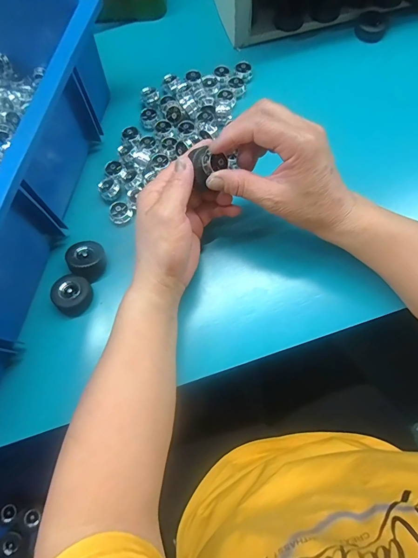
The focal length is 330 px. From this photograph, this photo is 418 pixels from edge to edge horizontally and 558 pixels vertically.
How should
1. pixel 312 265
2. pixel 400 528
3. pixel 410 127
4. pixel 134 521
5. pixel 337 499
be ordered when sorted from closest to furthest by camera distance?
1. pixel 400 528
2. pixel 134 521
3. pixel 337 499
4. pixel 312 265
5. pixel 410 127

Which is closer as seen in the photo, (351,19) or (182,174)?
(182,174)

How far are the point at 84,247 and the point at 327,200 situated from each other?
23.4 centimetres

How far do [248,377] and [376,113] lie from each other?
1.975ft

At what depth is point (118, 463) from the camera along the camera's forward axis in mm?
242

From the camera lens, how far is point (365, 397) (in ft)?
1.60

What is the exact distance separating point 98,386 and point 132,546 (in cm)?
10.7

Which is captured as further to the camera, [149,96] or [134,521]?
[149,96]

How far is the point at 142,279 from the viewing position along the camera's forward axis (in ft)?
0.89

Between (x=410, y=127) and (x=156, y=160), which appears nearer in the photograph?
(x=156, y=160)

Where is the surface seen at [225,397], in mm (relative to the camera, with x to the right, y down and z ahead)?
(28, 192, 543)

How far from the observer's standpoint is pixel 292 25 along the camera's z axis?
0.45 meters

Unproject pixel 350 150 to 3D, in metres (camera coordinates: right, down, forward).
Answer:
(0.330, -0.299, 0.776)

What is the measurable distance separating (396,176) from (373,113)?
0.17m

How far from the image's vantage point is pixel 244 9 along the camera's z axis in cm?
40.8

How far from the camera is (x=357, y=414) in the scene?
1.579ft

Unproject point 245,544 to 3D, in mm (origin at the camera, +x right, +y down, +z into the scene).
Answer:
(27, 198, 248)

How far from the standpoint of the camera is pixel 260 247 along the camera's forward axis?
0.35 metres

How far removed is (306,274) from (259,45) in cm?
33.6

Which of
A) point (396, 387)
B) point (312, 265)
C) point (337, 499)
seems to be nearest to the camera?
point (337, 499)

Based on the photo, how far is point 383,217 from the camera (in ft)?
0.94

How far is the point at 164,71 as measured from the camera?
0.50 meters

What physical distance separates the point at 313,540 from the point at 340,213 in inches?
9.44
